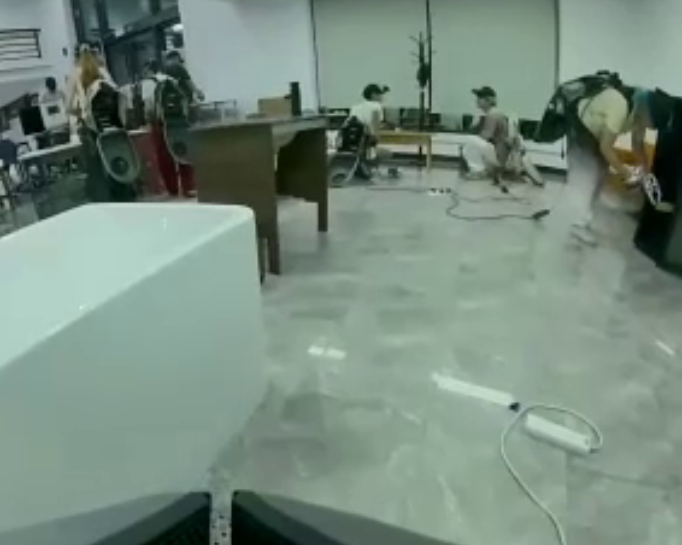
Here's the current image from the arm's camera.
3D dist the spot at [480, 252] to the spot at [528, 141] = 3.56 m
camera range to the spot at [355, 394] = 1.08 m
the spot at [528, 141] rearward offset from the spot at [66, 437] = 4.45 m
